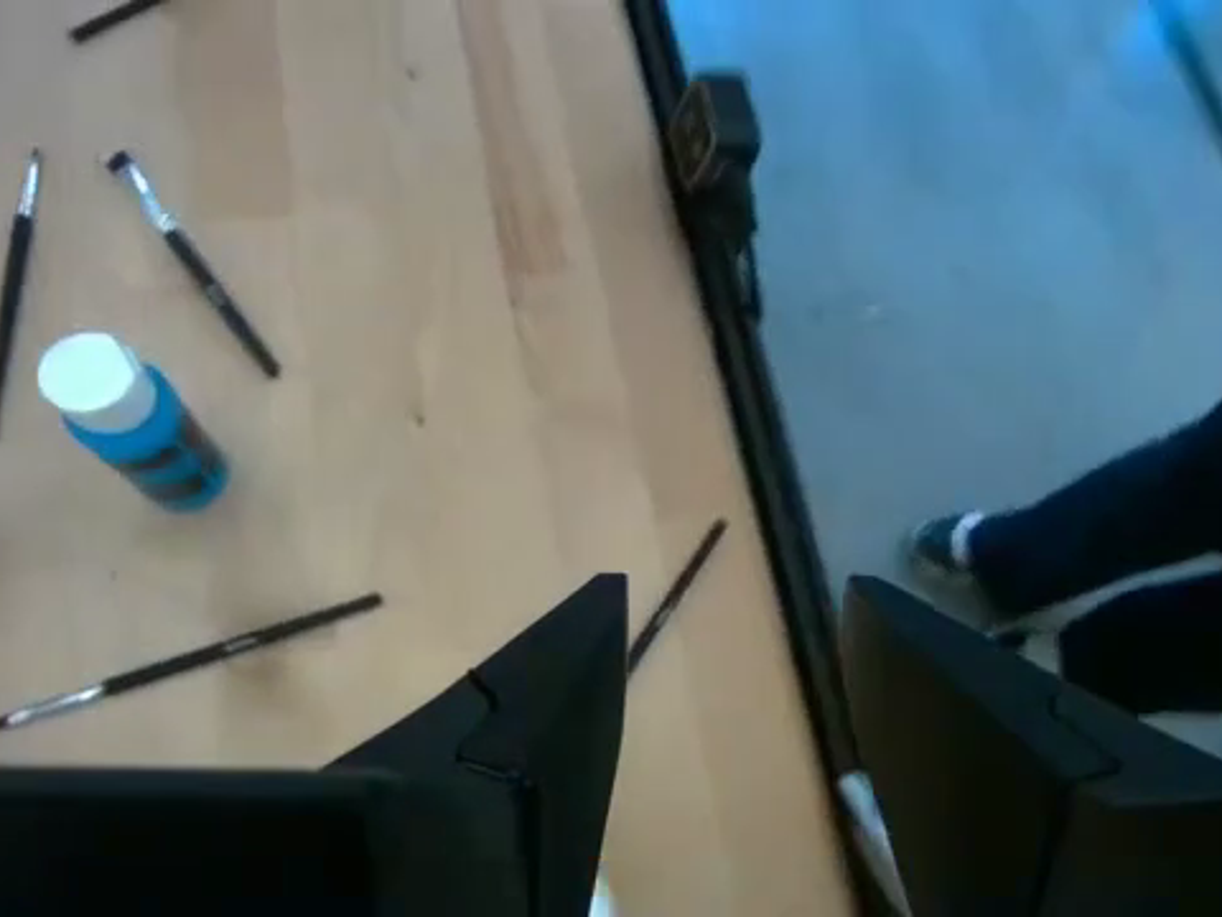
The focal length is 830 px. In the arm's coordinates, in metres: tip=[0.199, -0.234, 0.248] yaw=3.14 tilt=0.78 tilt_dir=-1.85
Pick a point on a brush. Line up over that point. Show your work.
Brush: pixel (192, 658)
Where the gripper would land: (525, 742)
Offset right in the picture ≈ -0.131 m
Offset up in the picture ≈ 0.030 m
Picture right, in the arm's axes = (cos(yaw), sin(yaw)) = (cos(3.14), sin(3.14)) = (-1.000, 0.002)
Picture up, in the arm's axes = (-sin(yaw), cos(yaw)) = (-0.002, -1.000)
Move = offset right * picture right + offset up * picture up = -0.131 * (-1.000, 0.002) + 0.030 * (-0.002, -1.000) = (0.131, -0.030) m
New position = tip + move = (0.199, -0.234) + (0.131, -0.030) = (0.330, -0.264) m
Distance to move = sqrt(0.131^2 + (-0.030)^2) = 0.134 m
Lined up before the move (within 0.02 m)? 0.134 >= 0.02, so no
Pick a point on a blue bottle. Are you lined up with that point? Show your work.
Blue bottle: pixel (128, 421)
Where the gripper would land: (525, 742)
Offset right in the picture ≈ -0.141 m
Offset up in the picture ≈ 0.091 m
Picture right, in the arm's axes = (cos(yaw), sin(yaw)) = (cos(3.14), sin(3.14)) = (-1.000, 0.002)
Picture up, in the arm's axes = (-sin(yaw), cos(yaw)) = (-0.002, -1.000)
Move = offset right * picture right + offset up * picture up = -0.141 * (-1.000, 0.002) + 0.091 * (-0.002, -1.000) = (0.141, -0.091) m
New position = tip + move = (0.199, -0.234) + (0.141, -0.091) = (0.340, -0.325) m
Distance to move = sqrt(0.141^2 + (-0.091)^2) = 0.168 m
Lined up (within 0.02 m)? 0.168 >= 0.02, so no
